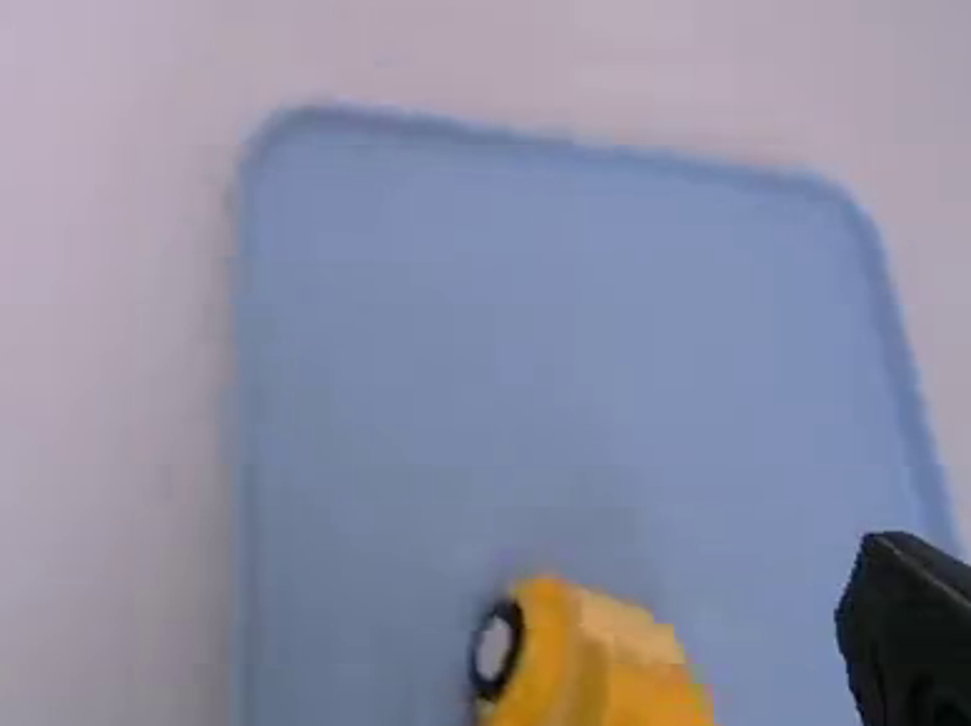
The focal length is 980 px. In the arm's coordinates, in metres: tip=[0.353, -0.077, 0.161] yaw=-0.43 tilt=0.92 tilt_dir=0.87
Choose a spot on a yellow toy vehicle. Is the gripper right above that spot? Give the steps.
Yellow toy vehicle: at (592, 724)
Going straight down, the gripper lands at: (141, 647)
Gap right in the picture ≈ 0.107 m
Gap up in the picture ≈ -0.019 m
Picture right, in the arm's axes = (cos(yaw), sin(yaw)) = (cos(-0.43), sin(-0.43)) = (0.909, -0.417)
Picture up, in the arm's axes = (-sin(yaw), cos(yaw)) = (0.417, 0.909)
Move = gap right × picture right + gap up × picture up = 0.107 × (0.909, -0.417) + (-0.019) × (0.417, 0.909) = (0.089, -0.062) m
Target = tip + move = (0.353, -0.077) + (0.089, -0.062) = (0.442, -0.139) m
Distance to move = √(0.089² + (-0.062)²) = 0.108 m
Lined up (within 0.02 m)? 0.108 ≥ 0.02, so no
